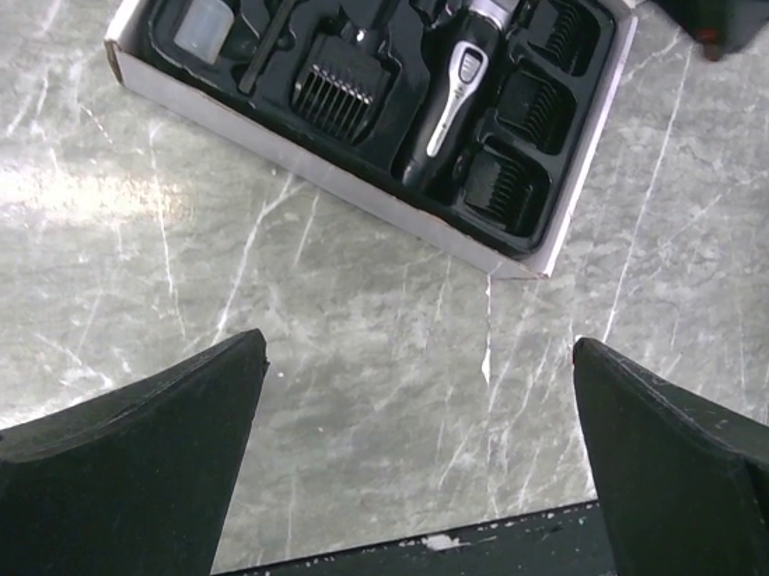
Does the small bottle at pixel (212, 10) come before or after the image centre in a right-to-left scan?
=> after
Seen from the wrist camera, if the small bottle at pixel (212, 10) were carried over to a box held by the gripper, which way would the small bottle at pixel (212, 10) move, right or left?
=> right
